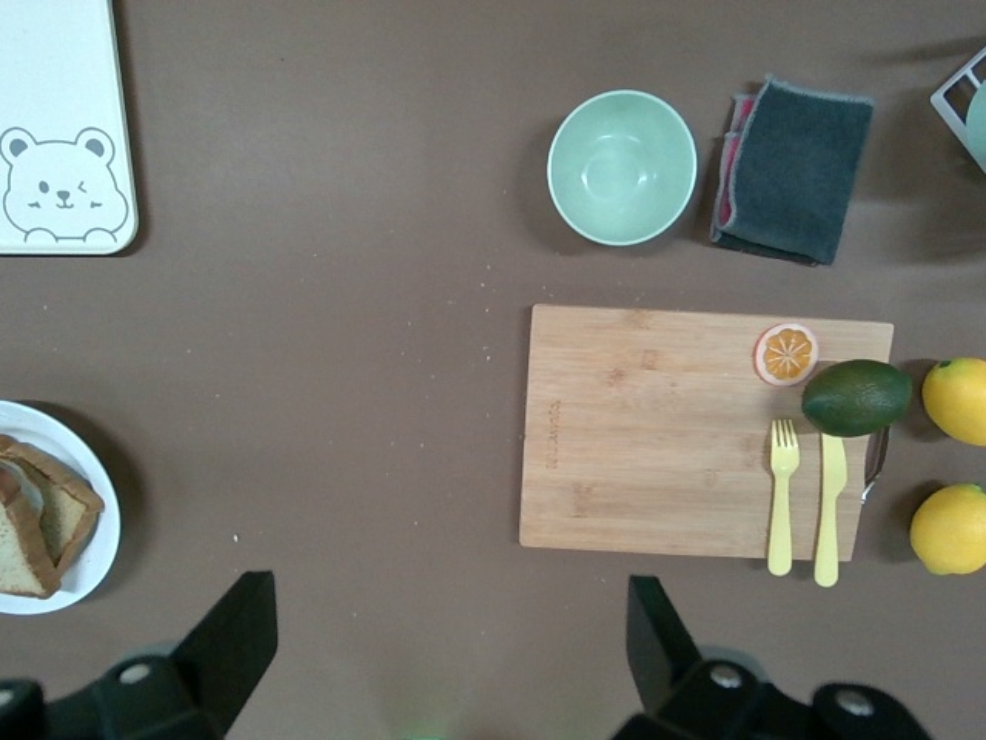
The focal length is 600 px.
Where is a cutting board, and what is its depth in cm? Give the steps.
Pixel: (652, 409)
Endpoints: (700, 554), (712, 314)
Size in the image = sqrt((712 - 700)**2 + (554 - 314)**2) = 240 px
Actual size ~ 23.5 cm
Distance from the camera = focal length * actual size / size in the image = 600 * 23.5 / 240 = 58.8 cm
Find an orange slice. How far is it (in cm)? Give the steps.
Pixel: (786, 355)
Endpoints: (755, 354), (817, 354)
Size in the image = 817 - 755 = 62 px
Actual size ~ 5.6 cm
Distance from the camera = focal length * actual size / size in the image = 600 * 5.6 / 62 = 54.2 cm
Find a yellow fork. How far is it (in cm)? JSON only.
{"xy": [786, 458], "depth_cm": 55.0}
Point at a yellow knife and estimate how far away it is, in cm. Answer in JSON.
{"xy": [834, 454], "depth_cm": 55.4}
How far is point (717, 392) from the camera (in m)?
0.551
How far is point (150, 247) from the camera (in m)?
0.554
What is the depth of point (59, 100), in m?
0.528
